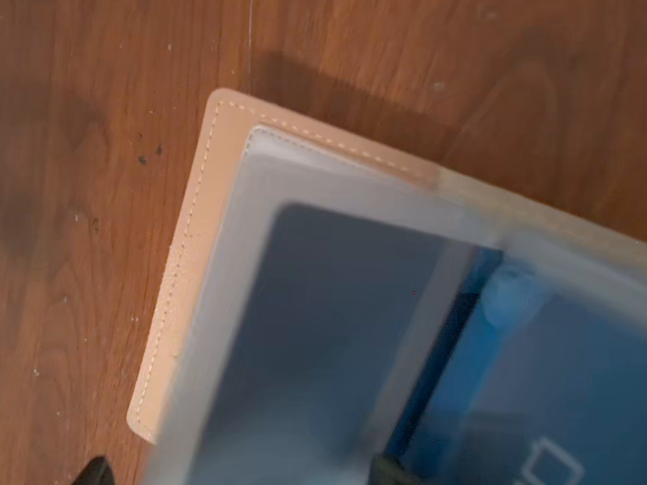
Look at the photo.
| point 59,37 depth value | 15.5 cm |
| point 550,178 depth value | 9.9 cm |
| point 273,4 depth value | 11.8 cm |
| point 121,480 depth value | 16.4 cm |
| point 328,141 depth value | 11.6 cm |
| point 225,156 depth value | 12.9 cm |
